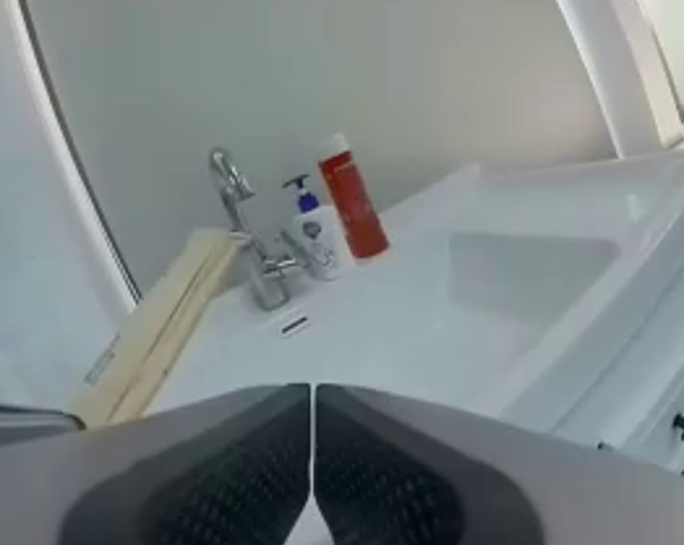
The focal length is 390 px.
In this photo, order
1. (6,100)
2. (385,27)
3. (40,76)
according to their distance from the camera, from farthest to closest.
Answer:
(385,27)
(40,76)
(6,100)

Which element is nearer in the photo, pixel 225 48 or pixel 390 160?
pixel 225 48

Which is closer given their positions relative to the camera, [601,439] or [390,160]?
[601,439]

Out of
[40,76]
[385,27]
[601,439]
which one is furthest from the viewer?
[385,27]

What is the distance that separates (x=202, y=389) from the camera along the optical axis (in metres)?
0.527

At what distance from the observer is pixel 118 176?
26.33 inches

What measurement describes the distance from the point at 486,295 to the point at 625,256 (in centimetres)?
26.7

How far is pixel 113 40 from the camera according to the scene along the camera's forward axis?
0.611 m

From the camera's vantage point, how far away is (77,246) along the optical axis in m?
0.561

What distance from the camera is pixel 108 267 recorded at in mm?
687

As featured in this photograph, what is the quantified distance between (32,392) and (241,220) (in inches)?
15.09

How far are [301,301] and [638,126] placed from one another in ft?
4.325

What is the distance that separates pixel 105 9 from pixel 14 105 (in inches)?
11.64

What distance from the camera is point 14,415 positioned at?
0.137m

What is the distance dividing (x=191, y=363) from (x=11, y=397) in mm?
247

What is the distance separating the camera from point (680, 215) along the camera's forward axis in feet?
1.104

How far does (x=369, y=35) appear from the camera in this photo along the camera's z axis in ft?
2.642

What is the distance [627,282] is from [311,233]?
0.418 metres

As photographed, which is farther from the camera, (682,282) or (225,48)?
(225,48)

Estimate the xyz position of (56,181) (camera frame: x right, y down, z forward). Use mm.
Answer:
(-477, -132, 554)

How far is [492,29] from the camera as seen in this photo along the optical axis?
938 millimetres

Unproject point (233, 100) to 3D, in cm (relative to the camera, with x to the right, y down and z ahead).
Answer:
(-22.1, -34.2, 72.3)

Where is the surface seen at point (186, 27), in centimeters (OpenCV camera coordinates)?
(-31.8, -48.5, 65.8)
